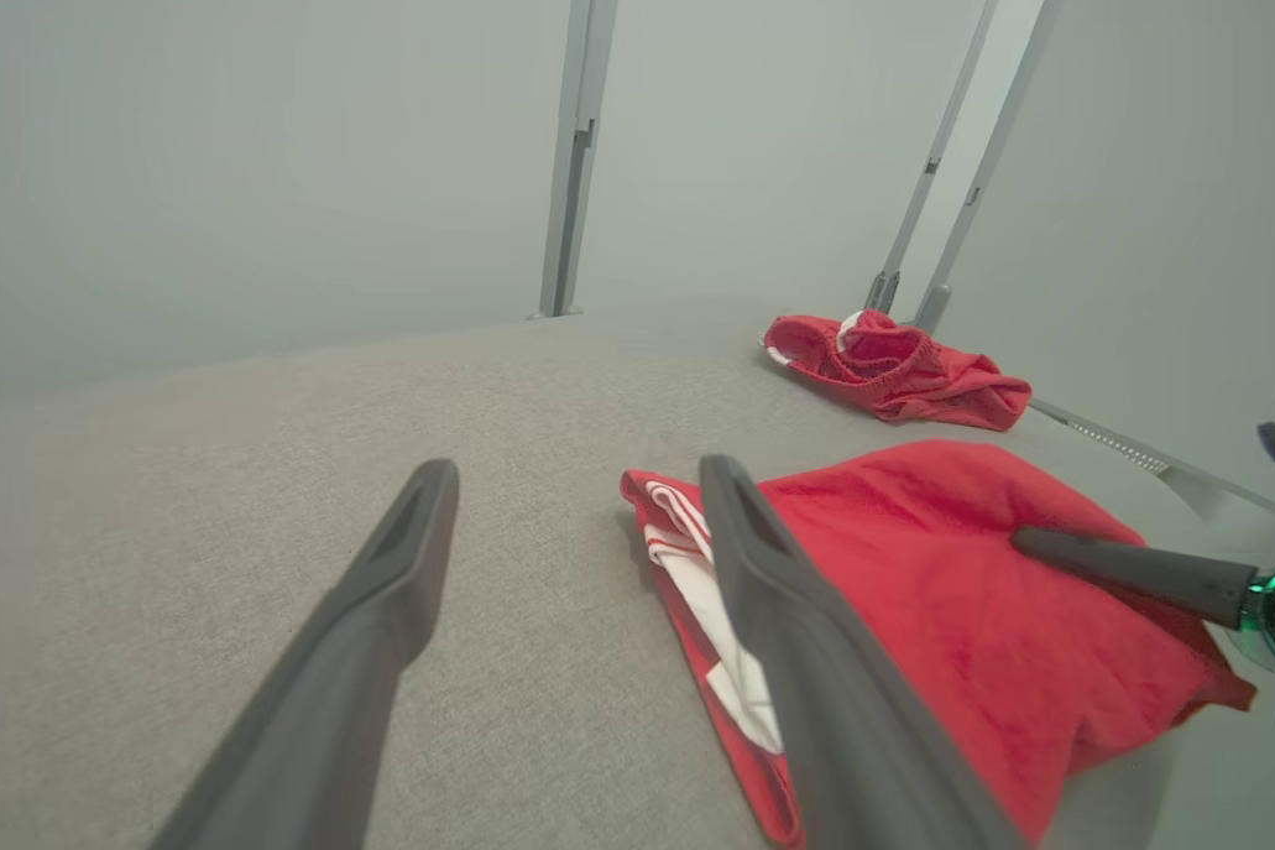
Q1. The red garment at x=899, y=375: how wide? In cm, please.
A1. 7.2

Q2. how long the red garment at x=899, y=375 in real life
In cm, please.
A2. 19.3

